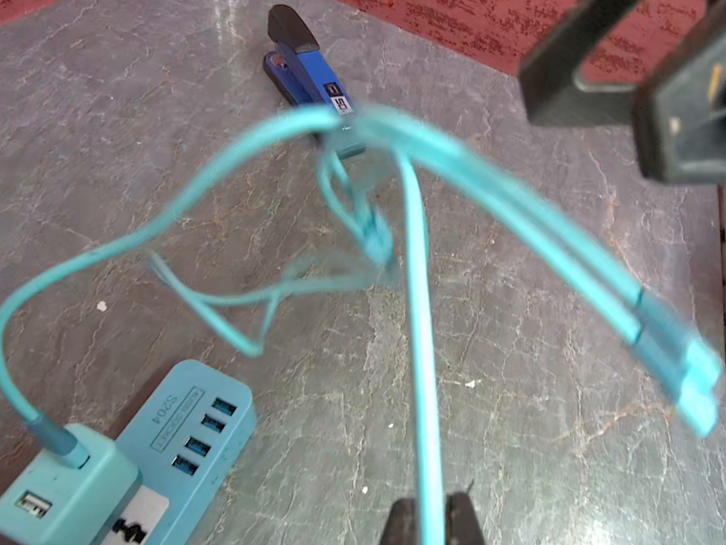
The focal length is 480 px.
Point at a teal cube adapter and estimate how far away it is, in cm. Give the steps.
Position in the image: (60, 502)
Opposite edges: (29, 464), (105, 529)
Size in the image = √((105 - 29)² + (529 - 464)²) = 100 px
Real size ≈ 4.1 cm
Depth = focal length · real size / size in the image = 480 · 4.1 / 100 = 19.7 cm
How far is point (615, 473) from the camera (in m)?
0.316
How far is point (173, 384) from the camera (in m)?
0.263
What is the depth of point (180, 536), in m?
0.237
